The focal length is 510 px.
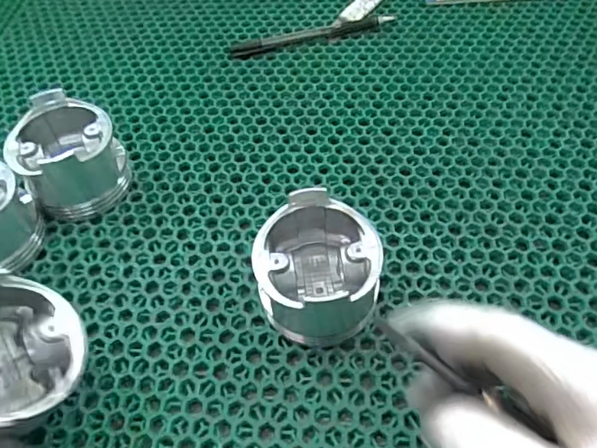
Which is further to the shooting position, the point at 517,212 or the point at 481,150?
the point at 481,150

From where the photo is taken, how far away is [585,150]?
14.73 inches

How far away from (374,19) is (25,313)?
0.381 metres

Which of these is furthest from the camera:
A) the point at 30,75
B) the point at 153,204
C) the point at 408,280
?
the point at 30,75

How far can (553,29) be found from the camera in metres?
0.460

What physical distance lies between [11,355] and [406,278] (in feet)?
0.757

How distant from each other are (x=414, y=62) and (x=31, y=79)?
0.340m

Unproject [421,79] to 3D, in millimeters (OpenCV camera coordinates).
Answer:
(103, -121, 428)

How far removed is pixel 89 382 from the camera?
0.953 feet

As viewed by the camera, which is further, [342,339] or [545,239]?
[545,239]

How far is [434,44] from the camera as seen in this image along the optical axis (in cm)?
45.4

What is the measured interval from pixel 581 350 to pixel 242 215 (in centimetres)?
22.5

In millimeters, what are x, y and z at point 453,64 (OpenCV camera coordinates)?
(133, -136, 436)

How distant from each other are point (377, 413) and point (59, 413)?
0.175 m

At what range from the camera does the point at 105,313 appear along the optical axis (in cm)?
31.5

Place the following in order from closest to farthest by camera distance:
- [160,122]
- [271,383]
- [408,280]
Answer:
[271,383], [408,280], [160,122]

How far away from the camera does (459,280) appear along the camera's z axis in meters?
0.317

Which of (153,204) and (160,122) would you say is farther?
(160,122)

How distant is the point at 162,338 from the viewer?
11.96 inches

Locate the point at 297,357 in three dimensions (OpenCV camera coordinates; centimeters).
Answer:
(0.0, 7.7, 29.5)

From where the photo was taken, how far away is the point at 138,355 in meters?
0.299

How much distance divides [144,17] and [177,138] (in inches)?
7.03

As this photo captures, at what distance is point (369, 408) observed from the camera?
10.88 inches
